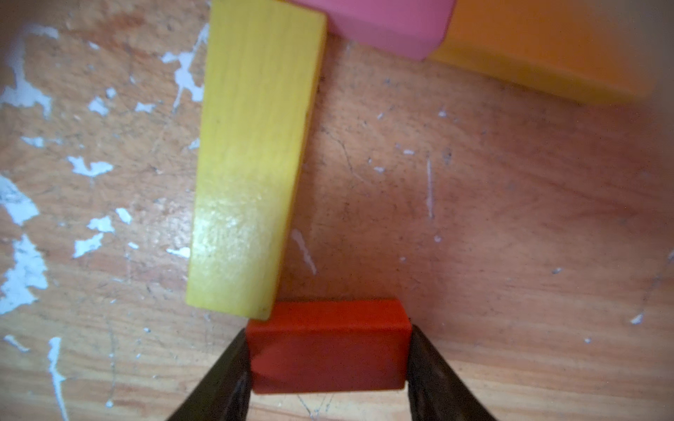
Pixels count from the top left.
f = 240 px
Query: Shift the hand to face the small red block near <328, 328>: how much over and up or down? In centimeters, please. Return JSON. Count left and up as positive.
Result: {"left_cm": 0.1, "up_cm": 1.5}
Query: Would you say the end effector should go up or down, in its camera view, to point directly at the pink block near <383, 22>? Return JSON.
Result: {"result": "up"}
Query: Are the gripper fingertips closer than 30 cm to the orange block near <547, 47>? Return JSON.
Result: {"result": true}
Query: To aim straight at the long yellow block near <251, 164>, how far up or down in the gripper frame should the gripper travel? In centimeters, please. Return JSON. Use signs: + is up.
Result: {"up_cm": 6.6}
